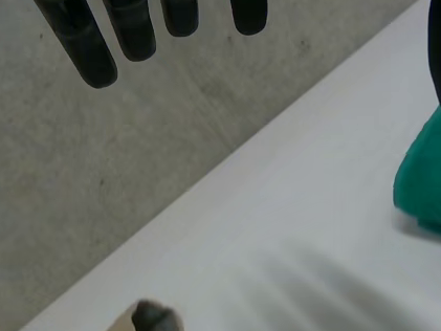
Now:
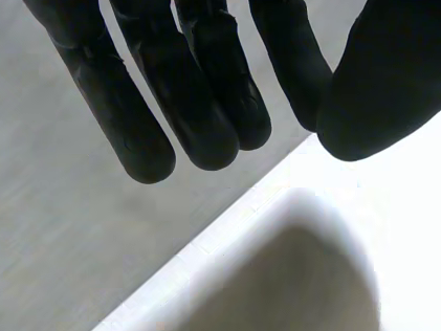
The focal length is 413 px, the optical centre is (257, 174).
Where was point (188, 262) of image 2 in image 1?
[247, 153]
